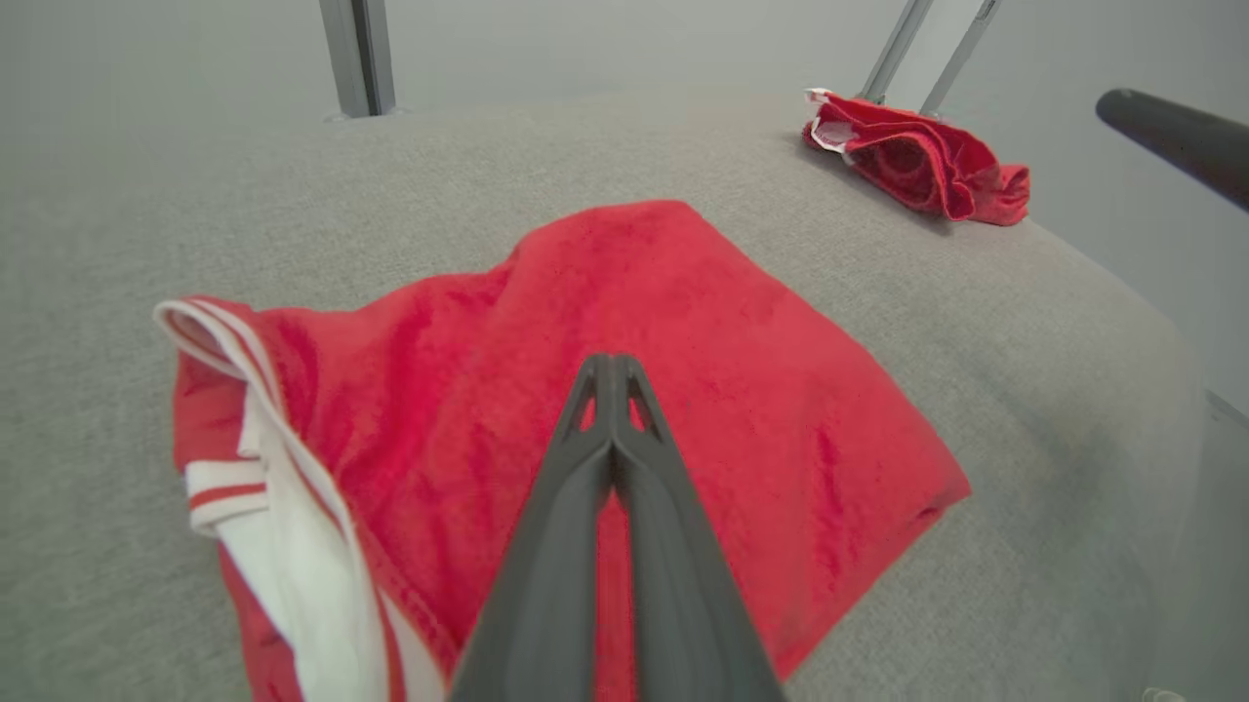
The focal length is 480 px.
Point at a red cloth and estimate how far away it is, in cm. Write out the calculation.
Position in the image: (925, 162)
Endpoints: (901, 201), (930, 119)
Size in the image = √((930 - 901)² + (201 - 119)²) = 87 px
Physical size ≈ 5.6 cm
Distance from the camera = focal length · physical size / size in the image = 480 · 5.6 / 87 = 30.9 cm
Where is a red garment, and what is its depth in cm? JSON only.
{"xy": [423, 381], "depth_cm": 12.6}
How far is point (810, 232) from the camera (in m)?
0.274
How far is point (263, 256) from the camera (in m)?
0.181
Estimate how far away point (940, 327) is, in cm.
24.6
